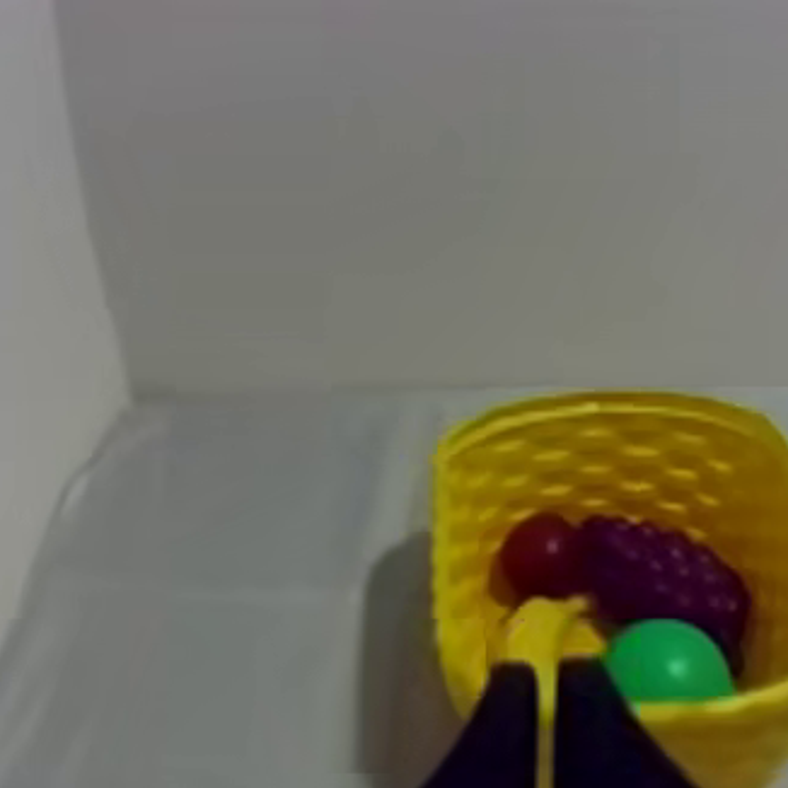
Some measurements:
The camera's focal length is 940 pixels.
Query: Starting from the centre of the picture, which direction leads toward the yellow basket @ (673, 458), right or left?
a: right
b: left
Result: a
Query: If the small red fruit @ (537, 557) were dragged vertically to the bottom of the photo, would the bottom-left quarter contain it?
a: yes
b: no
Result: b
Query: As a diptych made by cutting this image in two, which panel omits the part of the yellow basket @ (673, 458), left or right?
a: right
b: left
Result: b
